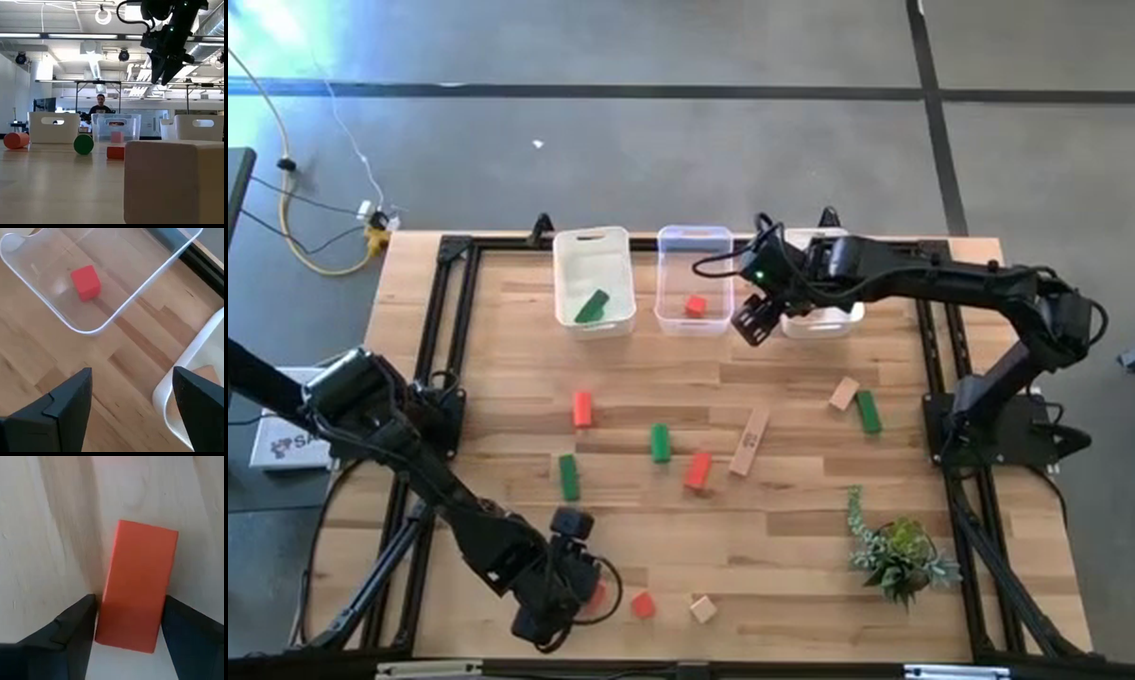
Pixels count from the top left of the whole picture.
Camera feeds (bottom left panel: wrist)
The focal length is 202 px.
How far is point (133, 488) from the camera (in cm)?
10.6
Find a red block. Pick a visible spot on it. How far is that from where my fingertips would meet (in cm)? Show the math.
Where the fingertips would meet: at (130, 604), depth ≈ 11.0 cm
Red block: at (139, 581), depth ≈ 9.2 cm
Ahead = object depth − fingertip depth = 9.2 − 11.0 = -1.8 cm
Right of the fingertips ≈ 0.2 cm
Down from the fingertips ≈ -1.4 cm
Total distance = √(ahead² + right² + down²) = √((-1.8)² + 0.2² + (-1.4)²) = 2.3 cm
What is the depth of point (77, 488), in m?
0.10
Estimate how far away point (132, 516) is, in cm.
10.6
